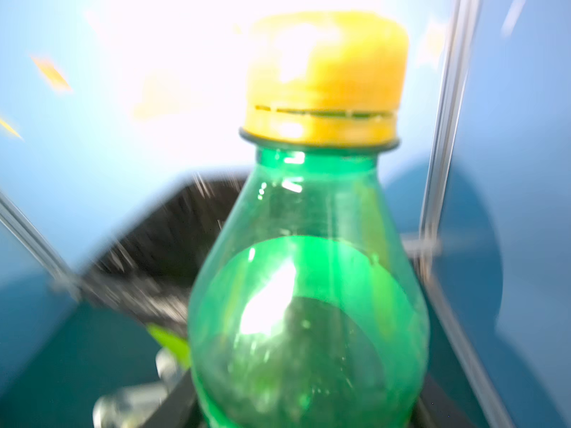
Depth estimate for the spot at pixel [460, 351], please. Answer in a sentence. Judging by eye, the spot at pixel [460, 351] is 53.6 cm from the camera.
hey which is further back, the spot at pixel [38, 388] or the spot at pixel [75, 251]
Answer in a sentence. Between the spot at pixel [38, 388] and the spot at pixel [75, 251], the more distant from the lens is the spot at pixel [75, 251].
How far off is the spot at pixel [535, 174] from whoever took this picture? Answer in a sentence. The distance from the camera to the spot at pixel [535, 174] is 33.5 cm.
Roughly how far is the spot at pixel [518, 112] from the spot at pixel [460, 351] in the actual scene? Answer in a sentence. The vector from the spot at pixel [518, 112] to the spot at pixel [460, 351] has a length of 46.9 cm.
